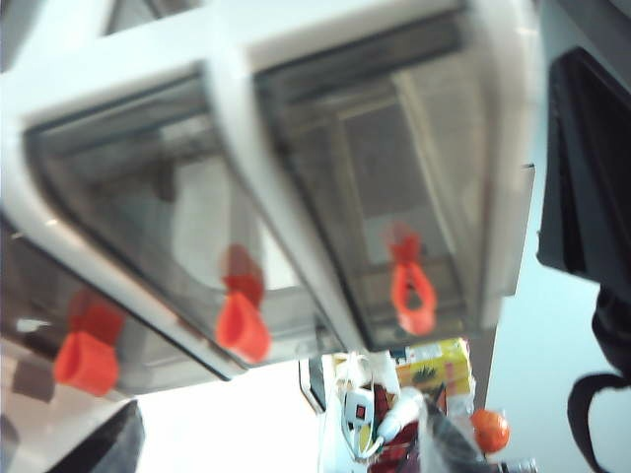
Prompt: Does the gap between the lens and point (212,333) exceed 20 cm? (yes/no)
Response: No

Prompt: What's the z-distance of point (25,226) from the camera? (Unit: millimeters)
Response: That's 92 mm.

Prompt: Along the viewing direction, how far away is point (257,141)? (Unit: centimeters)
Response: I'd estimate 8.4 cm.

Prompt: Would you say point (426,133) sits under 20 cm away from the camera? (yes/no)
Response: Yes

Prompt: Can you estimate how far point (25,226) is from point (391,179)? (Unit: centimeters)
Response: Roughly 7.7 cm in a straight line.

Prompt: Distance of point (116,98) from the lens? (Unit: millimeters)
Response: Looks like 84 mm.

